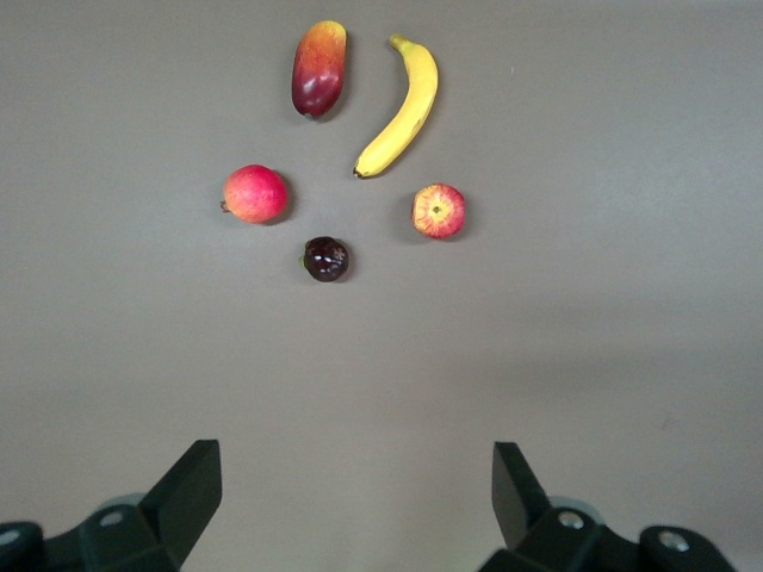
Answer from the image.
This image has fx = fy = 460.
Measured sideways from the fingers, the position of the apple near (438, 211) is 75 mm to the right.
Along the tool axis, the apple near (438, 211) sits beyond the tool tip by 418 mm.
